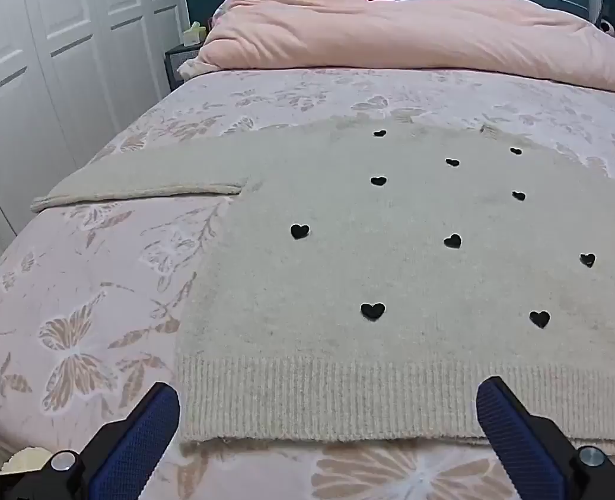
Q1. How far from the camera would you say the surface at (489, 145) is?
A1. Estimated at 52.4 centimetres.

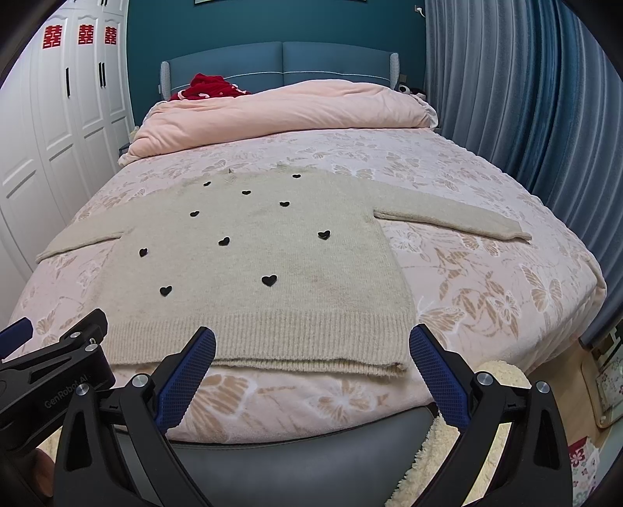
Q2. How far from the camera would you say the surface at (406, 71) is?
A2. Estimated at 163.0 centimetres.

